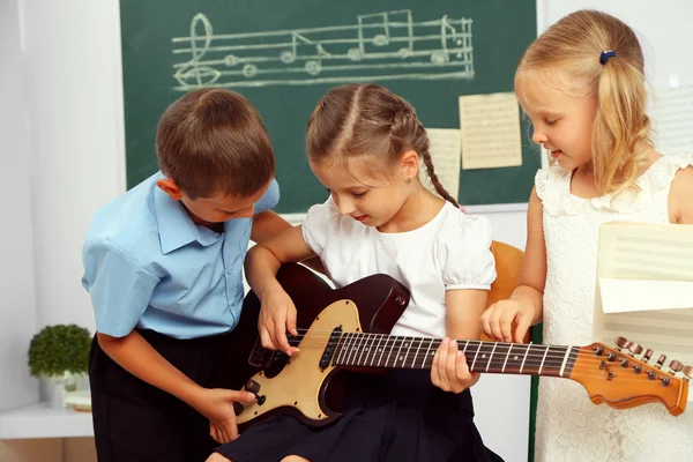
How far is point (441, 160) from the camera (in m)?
2.656
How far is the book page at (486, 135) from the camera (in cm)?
263.1
